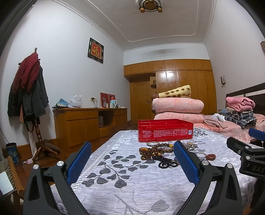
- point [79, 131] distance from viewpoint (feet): 5
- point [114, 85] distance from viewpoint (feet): 11
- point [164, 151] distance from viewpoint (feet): 1
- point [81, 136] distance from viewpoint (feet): 5
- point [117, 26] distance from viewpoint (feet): 8
